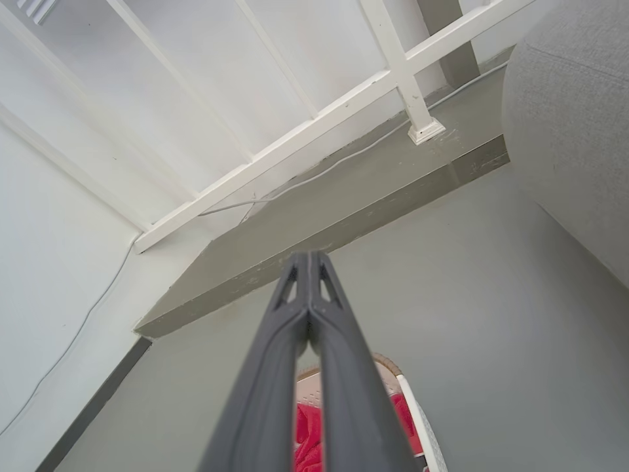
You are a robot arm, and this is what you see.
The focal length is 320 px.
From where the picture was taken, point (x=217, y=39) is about 31.9 in away.
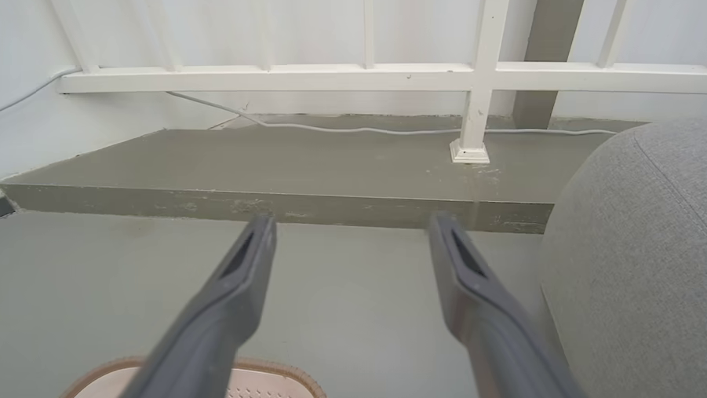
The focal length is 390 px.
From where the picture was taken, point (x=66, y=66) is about 29.3 in away.
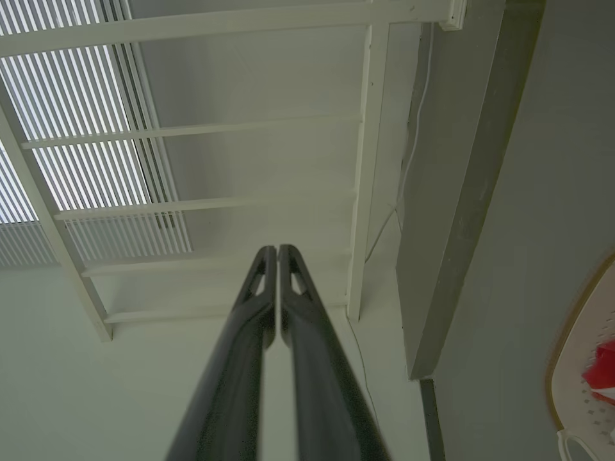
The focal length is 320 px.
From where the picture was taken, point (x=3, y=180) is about 36.8 in away.
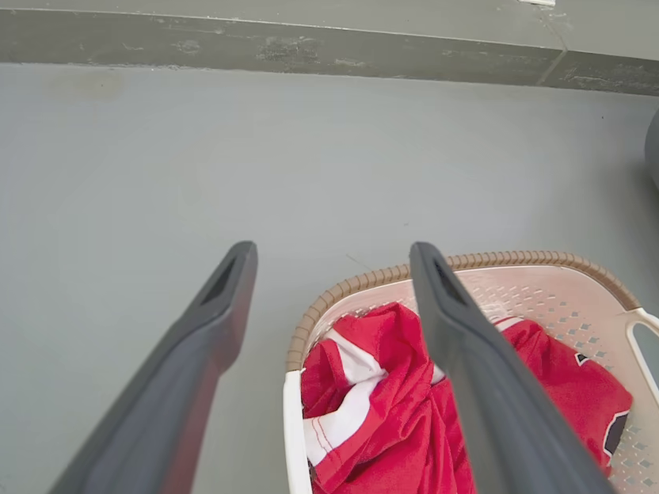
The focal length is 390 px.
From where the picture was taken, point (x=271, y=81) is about 20.6 in away.
